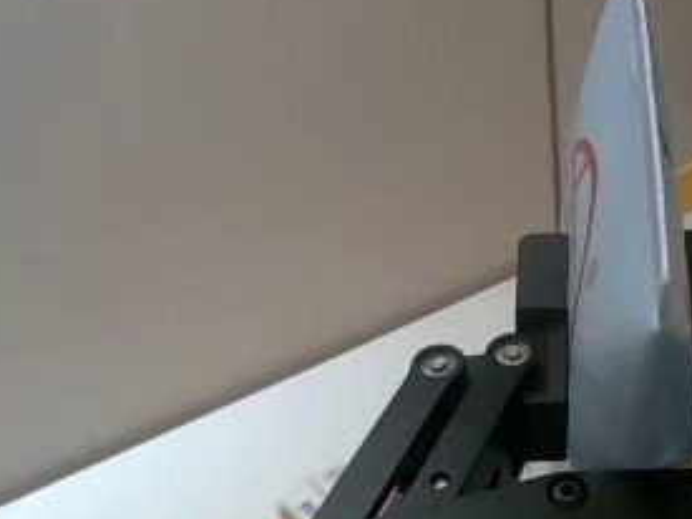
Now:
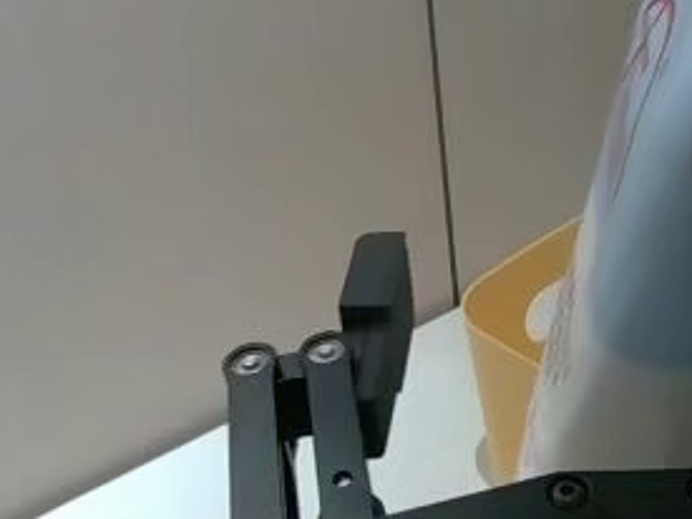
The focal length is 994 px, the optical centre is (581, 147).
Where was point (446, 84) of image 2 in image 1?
[558, 35]
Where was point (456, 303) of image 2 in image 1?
hidden
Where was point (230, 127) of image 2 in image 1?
[354, 69]
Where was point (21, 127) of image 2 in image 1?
[167, 61]
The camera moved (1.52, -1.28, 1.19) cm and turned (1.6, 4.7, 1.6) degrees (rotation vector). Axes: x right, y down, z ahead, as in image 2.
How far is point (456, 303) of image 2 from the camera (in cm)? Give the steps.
In image 1: hidden, so can't triangulate
Estimated depth ≈ 69.9 cm
